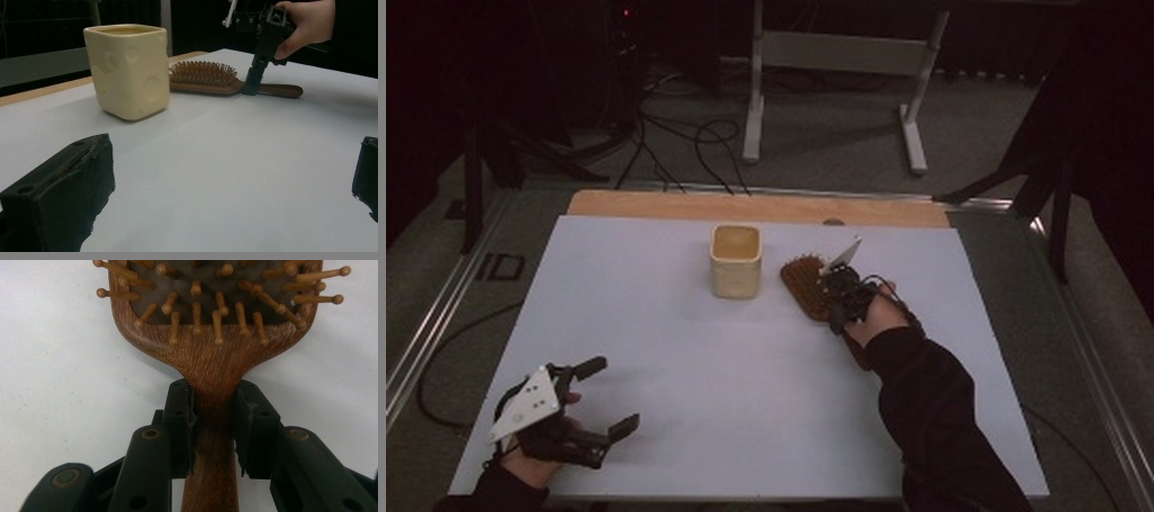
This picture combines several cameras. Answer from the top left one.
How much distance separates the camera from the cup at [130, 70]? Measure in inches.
about 11.3 in
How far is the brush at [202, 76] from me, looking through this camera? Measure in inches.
about 16.1 in
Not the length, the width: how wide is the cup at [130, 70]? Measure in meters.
about 0.098 m
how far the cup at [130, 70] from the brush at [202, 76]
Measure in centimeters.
about 15.0 cm
